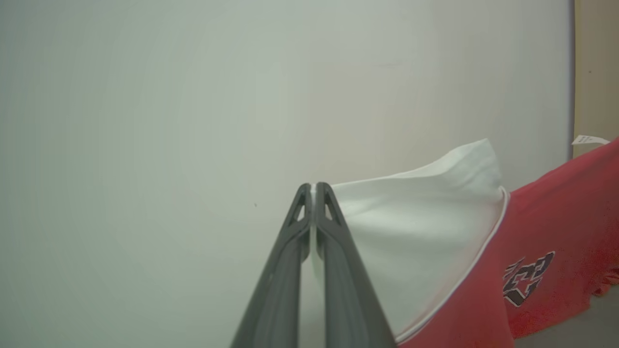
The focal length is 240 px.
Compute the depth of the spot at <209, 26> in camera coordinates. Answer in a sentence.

The spot at <209, 26> lies at roughly 351 mm from the camera.

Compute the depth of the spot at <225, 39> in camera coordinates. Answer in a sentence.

The spot at <225, 39> lies at roughly 357 mm from the camera.

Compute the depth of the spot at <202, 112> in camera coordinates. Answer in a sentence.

The spot at <202, 112> lies at roughly 359 mm from the camera.

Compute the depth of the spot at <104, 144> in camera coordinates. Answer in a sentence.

The spot at <104, 144> lies at roughly 323 mm from the camera.

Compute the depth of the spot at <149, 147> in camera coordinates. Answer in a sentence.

The spot at <149, 147> lies at roughly 341 mm from the camera.

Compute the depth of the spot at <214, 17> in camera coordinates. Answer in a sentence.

The spot at <214, 17> lies at roughly 351 mm from the camera.

